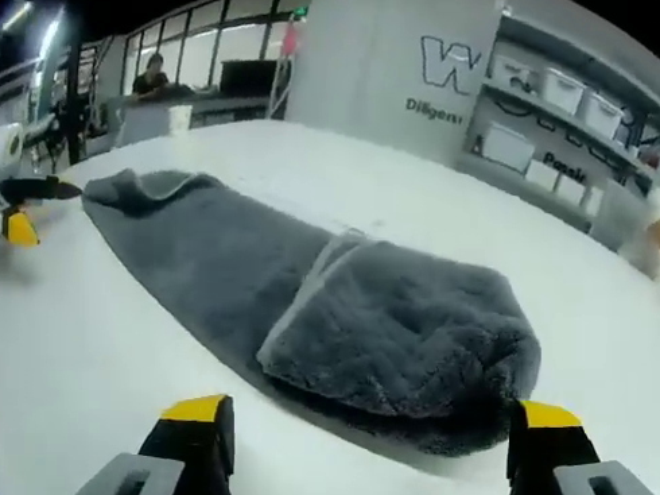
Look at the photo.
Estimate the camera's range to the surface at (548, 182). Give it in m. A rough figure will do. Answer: about 1.59 m
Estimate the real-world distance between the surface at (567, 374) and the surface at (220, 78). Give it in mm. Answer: about 4354 mm
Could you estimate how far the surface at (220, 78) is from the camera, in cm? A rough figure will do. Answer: about 327 cm
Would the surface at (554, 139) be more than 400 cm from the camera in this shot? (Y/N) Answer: N
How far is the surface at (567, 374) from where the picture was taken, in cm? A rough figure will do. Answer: about 18 cm
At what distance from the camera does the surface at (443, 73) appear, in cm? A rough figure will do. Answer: about 201 cm
